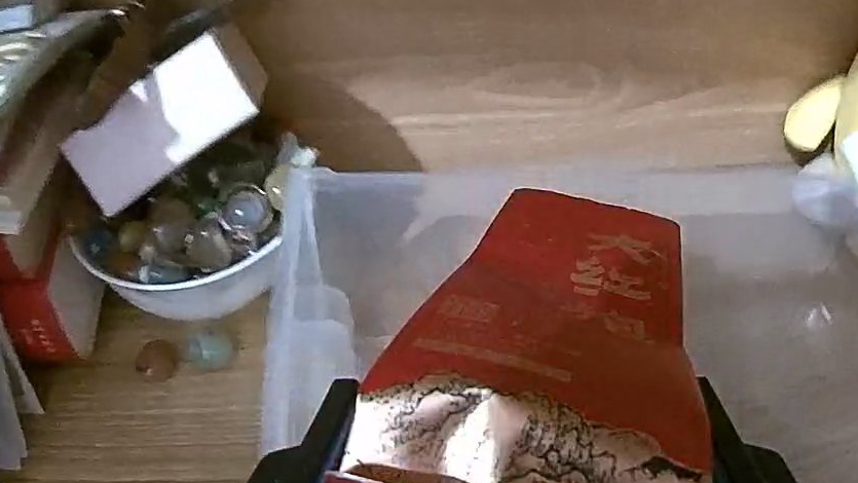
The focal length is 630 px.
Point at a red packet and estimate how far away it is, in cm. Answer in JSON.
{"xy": [531, 414], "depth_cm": 8.5}
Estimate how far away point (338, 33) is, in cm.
26.5
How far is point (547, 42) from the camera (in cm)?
29.8
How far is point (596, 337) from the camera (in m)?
0.114
